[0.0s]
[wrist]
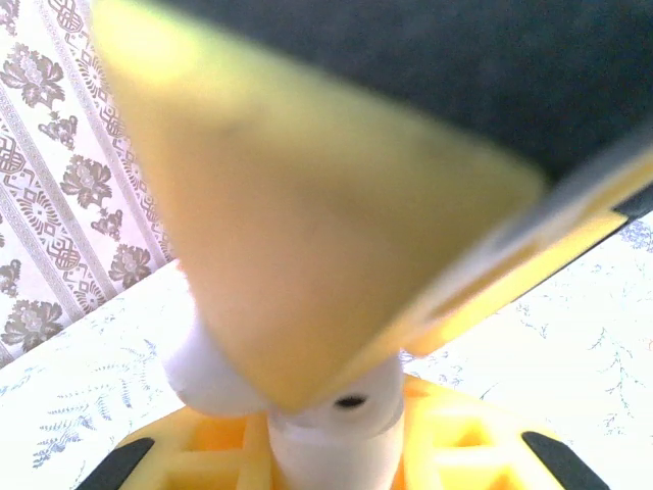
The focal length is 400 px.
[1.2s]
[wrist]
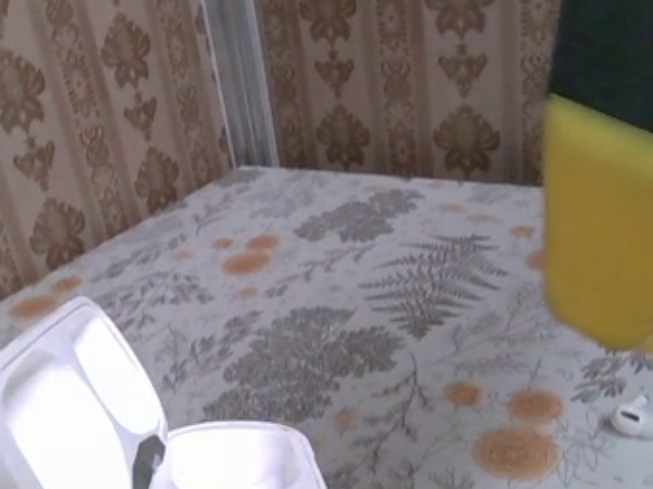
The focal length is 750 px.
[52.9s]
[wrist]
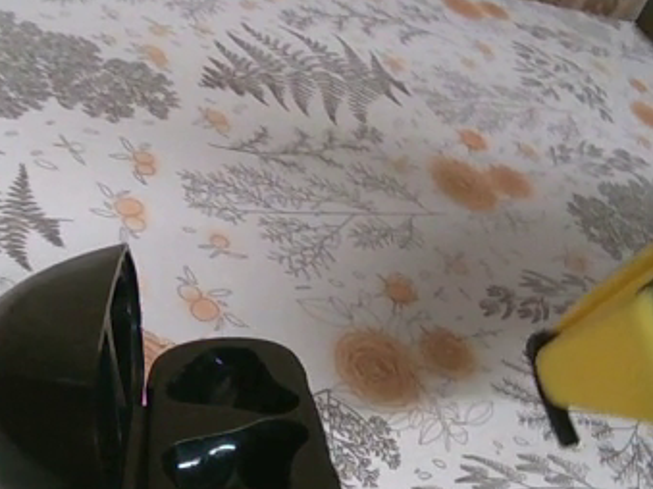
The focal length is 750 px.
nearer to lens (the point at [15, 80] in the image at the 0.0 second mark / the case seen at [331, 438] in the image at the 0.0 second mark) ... the case seen at [331, 438] in the image at the 0.0 second mark
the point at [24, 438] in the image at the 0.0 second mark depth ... 0.36 meters
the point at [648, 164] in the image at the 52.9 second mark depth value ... 0.59 meters
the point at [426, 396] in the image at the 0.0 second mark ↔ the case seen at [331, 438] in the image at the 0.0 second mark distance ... 0.03 meters
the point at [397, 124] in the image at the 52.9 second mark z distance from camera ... 0.48 meters
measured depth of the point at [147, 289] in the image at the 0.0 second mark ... 0.57 meters
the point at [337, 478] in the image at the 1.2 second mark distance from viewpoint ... 0.37 meters
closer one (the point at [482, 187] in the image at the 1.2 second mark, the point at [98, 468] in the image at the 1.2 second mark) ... the point at [98, 468] in the image at the 1.2 second mark
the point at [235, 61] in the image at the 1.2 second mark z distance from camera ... 0.85 meters
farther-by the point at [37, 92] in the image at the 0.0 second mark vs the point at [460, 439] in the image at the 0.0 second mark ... 0.41 meters
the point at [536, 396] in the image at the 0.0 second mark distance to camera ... 0.29 meters
